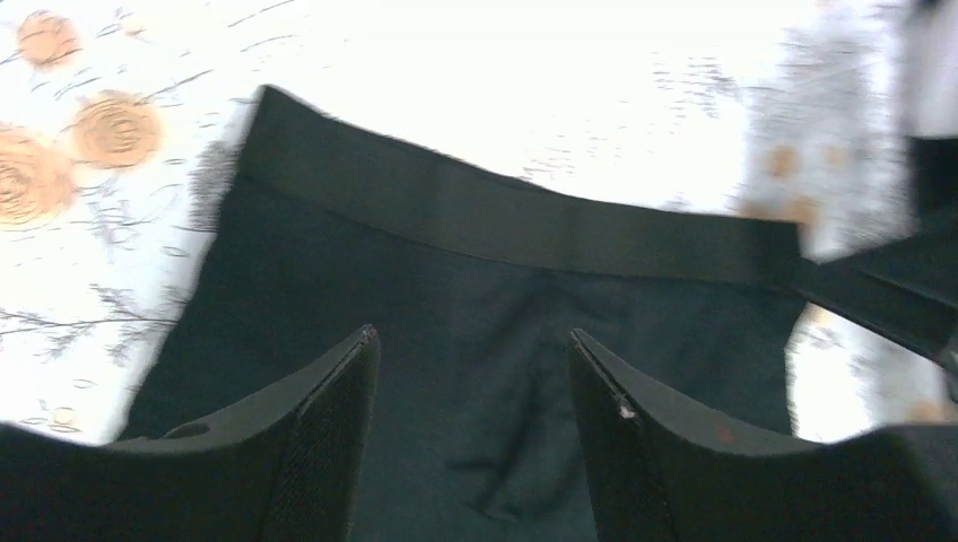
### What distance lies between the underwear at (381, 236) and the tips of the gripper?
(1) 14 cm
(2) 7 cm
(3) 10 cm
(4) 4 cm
3

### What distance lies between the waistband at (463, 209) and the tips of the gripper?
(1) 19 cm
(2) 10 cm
2

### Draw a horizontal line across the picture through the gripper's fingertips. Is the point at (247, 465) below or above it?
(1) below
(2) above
1

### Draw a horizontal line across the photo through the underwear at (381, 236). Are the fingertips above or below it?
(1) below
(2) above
1

